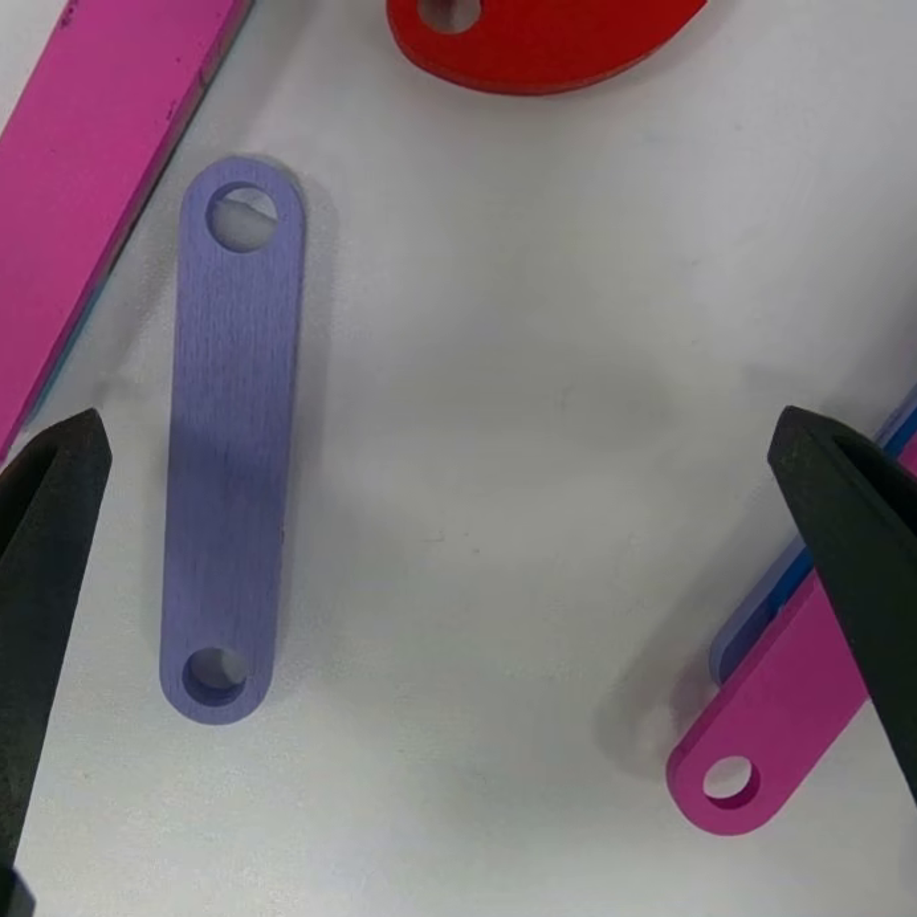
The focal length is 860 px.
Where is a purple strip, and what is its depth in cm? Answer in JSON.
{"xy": [235, 439], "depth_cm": 13.0}
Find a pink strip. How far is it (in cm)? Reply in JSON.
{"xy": [58, 225], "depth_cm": 12.0}
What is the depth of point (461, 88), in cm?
13.0
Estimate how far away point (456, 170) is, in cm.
13.2
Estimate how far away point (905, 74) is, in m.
0.133
